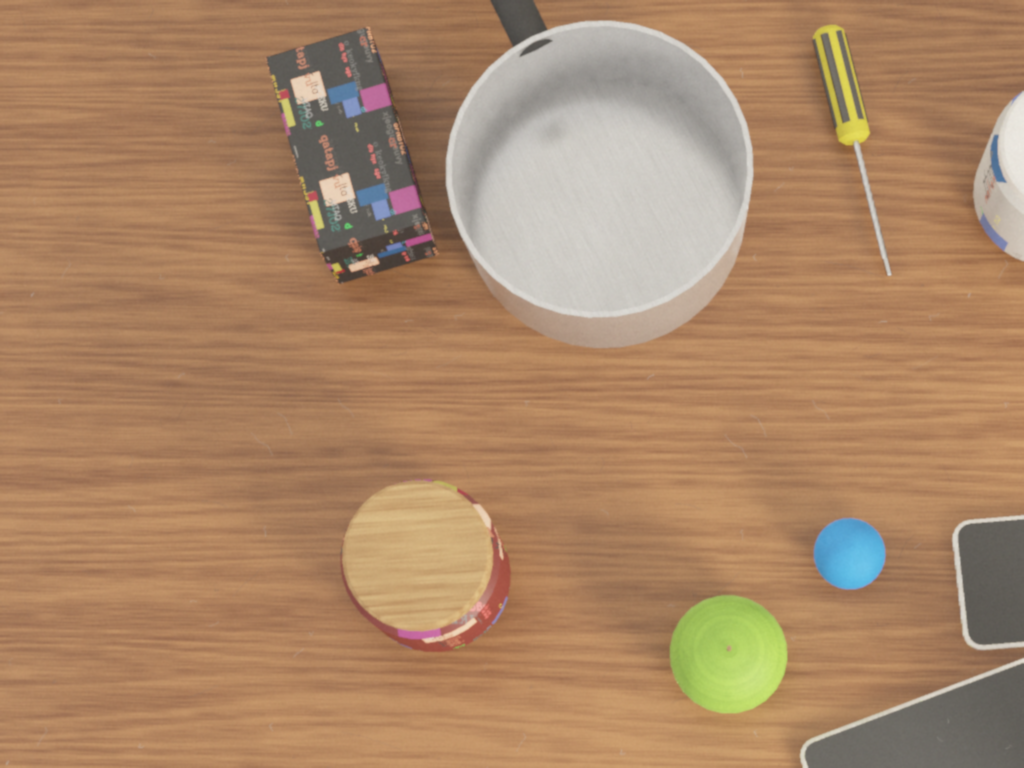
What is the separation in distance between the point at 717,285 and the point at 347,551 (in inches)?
10.75

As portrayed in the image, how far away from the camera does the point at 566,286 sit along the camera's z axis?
4.925ft

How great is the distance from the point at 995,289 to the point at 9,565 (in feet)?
1.954

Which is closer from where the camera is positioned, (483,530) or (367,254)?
(483,530)

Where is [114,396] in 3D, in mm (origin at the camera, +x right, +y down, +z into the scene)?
(-234, 7, 1512)

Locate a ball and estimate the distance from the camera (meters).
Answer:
(849, 553), 1.424 meters

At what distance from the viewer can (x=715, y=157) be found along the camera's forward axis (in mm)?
1510

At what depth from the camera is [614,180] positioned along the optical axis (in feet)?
4.959

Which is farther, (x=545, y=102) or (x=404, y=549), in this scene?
(x=545, y=102)

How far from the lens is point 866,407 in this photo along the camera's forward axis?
4.854 ft

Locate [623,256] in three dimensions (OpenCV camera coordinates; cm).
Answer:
(6.5, -7.5, 150.2)

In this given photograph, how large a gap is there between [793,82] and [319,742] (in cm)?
47.6

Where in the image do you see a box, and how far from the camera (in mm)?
(351,156), 1447 mm

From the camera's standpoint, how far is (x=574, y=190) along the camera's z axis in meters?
1.512

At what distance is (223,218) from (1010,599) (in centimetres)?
51.0

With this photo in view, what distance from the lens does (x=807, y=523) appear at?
146.9 cm

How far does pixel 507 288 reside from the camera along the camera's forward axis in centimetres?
141.0

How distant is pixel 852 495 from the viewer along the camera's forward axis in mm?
1470
